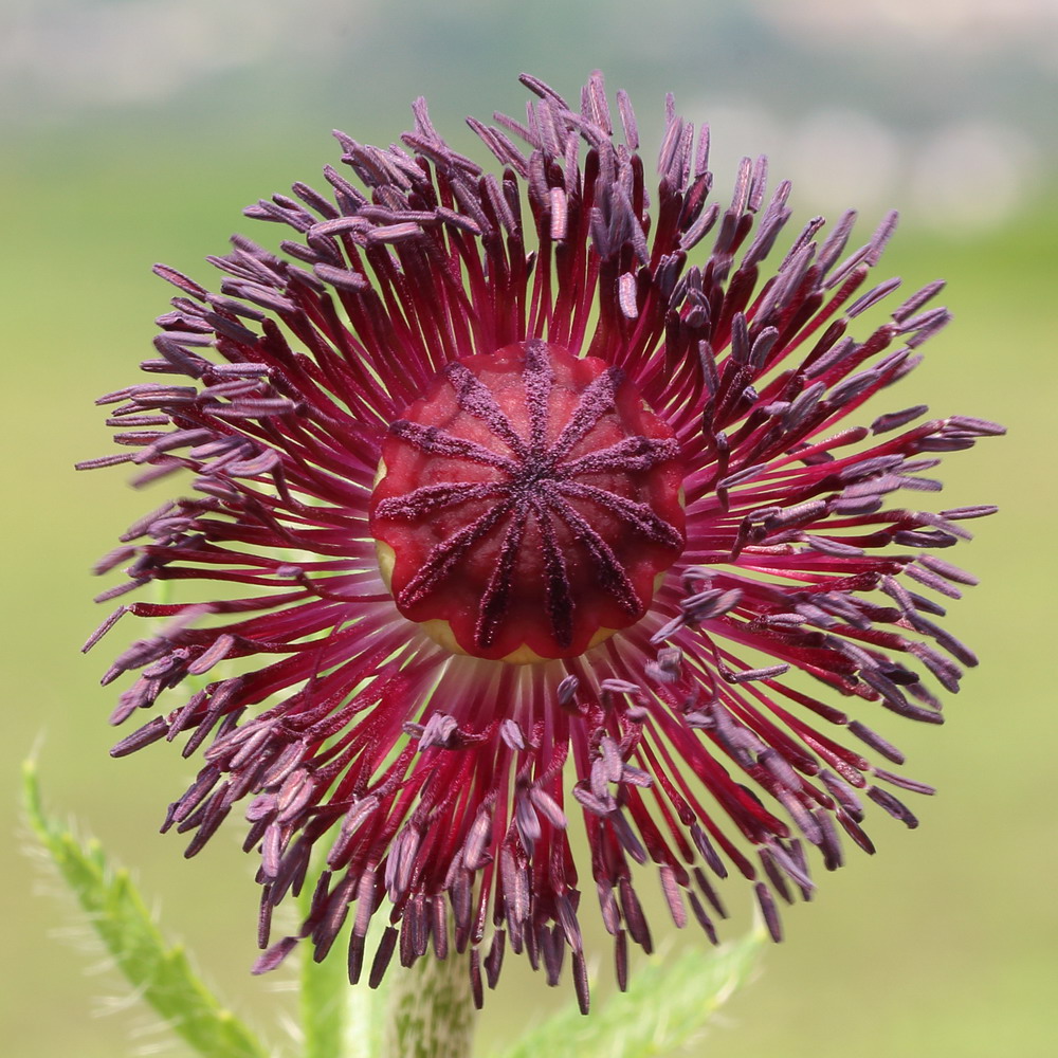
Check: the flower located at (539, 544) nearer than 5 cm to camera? No.
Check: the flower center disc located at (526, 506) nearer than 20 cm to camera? Yes.
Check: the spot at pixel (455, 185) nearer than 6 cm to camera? No.
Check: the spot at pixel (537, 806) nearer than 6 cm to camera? No.
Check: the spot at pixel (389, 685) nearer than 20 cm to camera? Yes.
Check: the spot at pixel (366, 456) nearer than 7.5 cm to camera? No.
